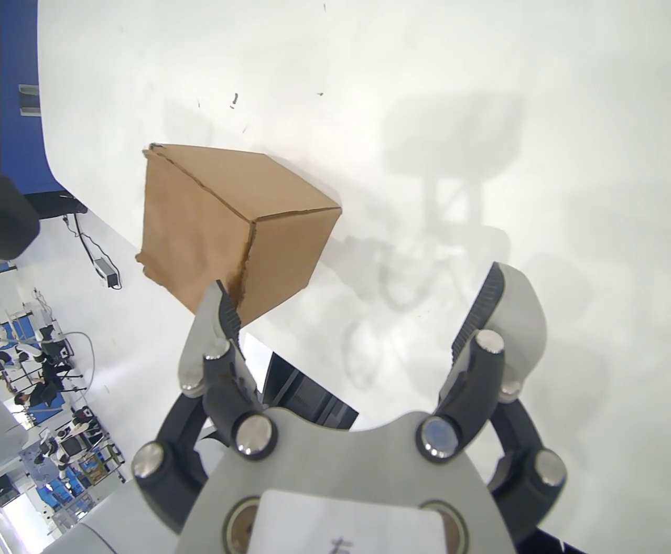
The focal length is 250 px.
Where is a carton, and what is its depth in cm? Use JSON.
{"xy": [231, 236], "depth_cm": 10.9}
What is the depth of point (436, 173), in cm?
14.2
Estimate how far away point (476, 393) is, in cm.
6.2
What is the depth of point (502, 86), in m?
0.118
